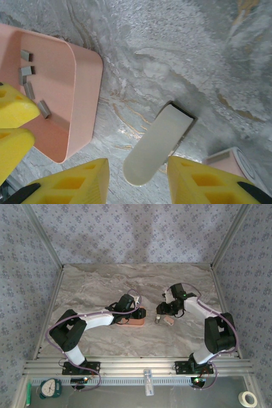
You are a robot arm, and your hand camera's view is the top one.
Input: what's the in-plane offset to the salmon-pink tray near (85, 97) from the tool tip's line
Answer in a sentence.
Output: Aiming the tool tip at the salmon-pink tray near (85, 97) without moving forward requires 5.2 centimeters to the left and 0.5 centimeters up.
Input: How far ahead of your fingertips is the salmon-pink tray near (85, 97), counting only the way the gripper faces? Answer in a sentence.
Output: Along the gripper's pointing direction, the salmon-pink tray near (85, 97) lies ahead of the fingertips by 8.2 centimeters.
